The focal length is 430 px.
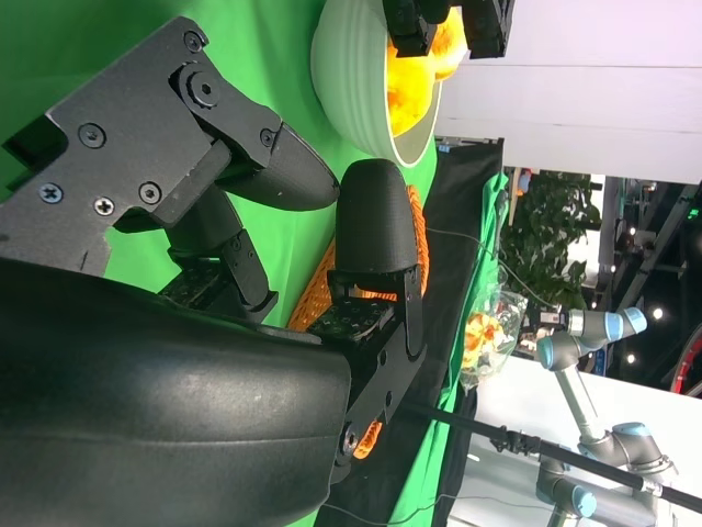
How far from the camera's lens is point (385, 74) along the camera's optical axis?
12.72 inches

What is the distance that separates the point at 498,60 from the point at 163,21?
8.402 ft

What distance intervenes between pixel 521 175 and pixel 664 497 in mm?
3045

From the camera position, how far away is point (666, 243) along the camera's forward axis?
5115mm

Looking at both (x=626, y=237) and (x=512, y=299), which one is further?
(x=626, y=237)

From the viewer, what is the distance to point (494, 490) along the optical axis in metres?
1.580

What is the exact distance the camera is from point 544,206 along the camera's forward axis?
4.518 m

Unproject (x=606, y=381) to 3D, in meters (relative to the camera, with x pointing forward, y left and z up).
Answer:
(1.888, -1.119, -0.531)

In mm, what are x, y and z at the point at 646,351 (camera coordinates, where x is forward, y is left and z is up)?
(5167, -3561, -1092)

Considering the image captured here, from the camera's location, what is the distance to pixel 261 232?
382mm

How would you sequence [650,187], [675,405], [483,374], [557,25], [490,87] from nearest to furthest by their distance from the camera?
[483,374] → [675,405] → [557,25] → [490,87] → [650,187]

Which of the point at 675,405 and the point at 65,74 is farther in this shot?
the point at 675,405

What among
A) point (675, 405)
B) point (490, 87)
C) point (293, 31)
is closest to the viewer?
point (293, 31)

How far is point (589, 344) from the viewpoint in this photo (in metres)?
1.245

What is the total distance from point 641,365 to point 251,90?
20.159 feet

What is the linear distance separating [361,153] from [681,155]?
9.087 ft

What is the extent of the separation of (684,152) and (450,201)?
212.6cm

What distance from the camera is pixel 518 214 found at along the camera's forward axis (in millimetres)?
4577

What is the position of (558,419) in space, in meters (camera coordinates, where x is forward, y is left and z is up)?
(1.851, -0.889, -0.688)

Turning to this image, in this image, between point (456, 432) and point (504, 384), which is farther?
point (504, 384)

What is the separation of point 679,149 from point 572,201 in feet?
6.741

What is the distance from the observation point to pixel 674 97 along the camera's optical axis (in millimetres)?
2213

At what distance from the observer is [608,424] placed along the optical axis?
1.763 m
